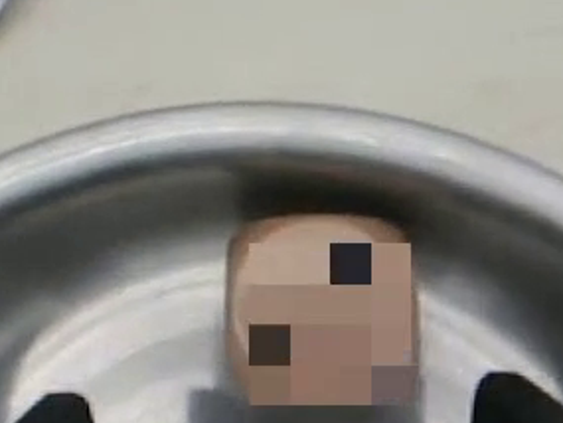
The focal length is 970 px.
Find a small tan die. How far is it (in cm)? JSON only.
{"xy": [321, 285], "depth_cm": 14.8}
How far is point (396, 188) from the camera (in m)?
0.143
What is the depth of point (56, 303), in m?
0.174
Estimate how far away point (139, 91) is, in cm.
18.8
